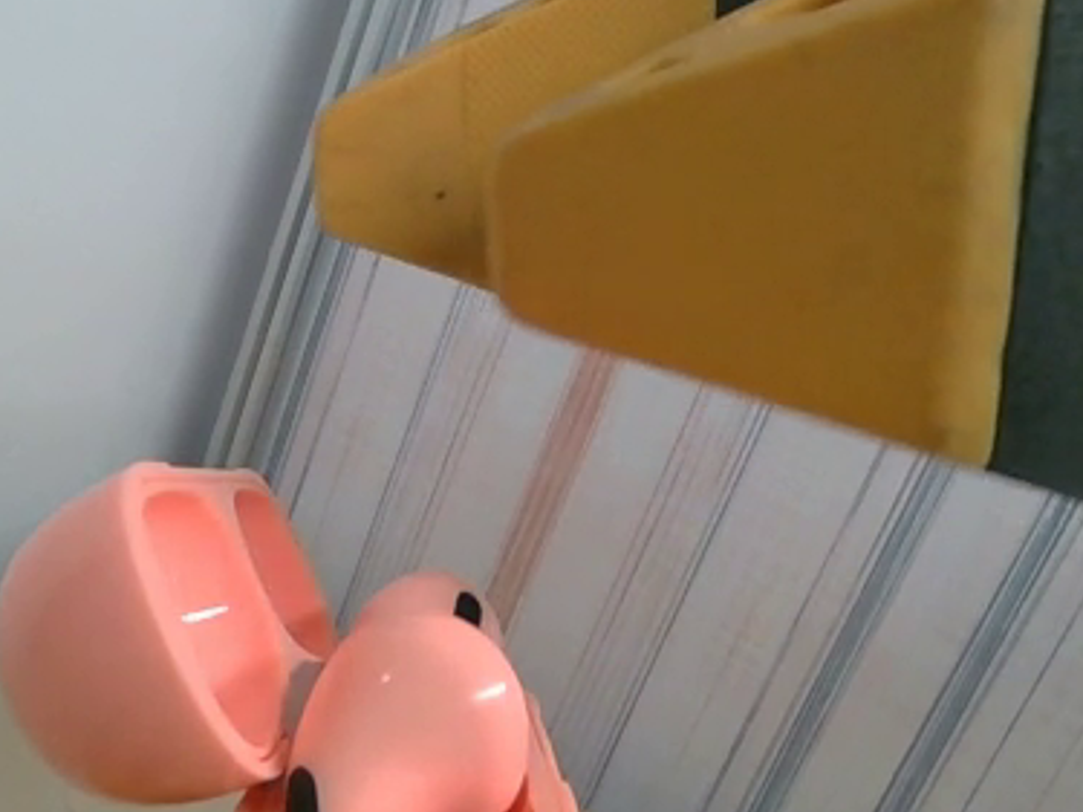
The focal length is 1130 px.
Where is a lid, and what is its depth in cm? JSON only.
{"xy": [160, 611], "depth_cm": 6.3}
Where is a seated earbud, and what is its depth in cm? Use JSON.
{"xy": [411, 744], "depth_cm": 6.7}
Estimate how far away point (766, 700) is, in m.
0.75
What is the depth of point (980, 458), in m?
0.08
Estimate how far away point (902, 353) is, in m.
0.08
